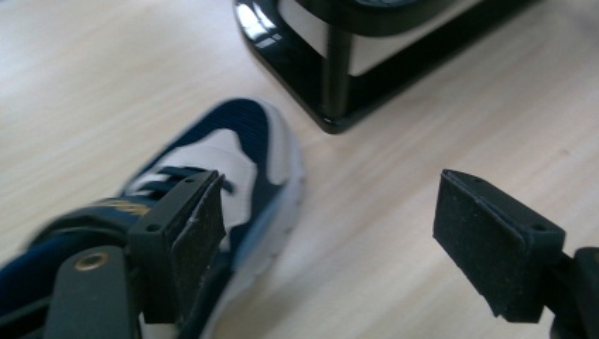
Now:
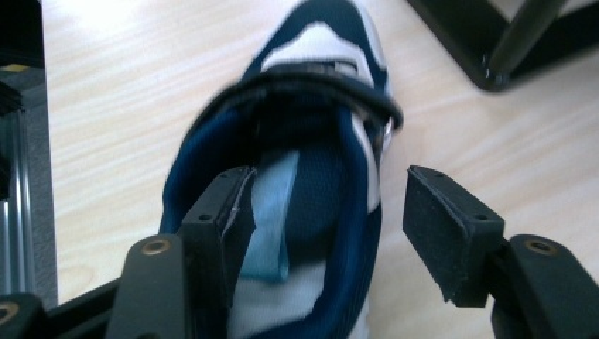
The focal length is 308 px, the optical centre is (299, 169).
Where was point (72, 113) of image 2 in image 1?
out of view
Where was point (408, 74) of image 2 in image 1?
hidden
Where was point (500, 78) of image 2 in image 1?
[338, 122]
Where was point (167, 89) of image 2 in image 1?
[44, 177]
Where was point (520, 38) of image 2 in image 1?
[334, 93]
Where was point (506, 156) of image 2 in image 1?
[353, 185]
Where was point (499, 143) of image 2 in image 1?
[346, 175]
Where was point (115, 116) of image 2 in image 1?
out of view
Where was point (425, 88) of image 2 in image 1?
hidden
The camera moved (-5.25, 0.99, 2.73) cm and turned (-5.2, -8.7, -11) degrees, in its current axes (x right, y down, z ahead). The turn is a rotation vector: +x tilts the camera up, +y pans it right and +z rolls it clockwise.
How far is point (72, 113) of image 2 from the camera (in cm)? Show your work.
Match in image 1: out of view, so can't triangulate
Estimated depth ≈ 22.4 cm
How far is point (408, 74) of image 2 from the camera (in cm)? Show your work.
Match in image 1: hidden, so can't triangulate
Estimated depth ≈ 20.3 cm
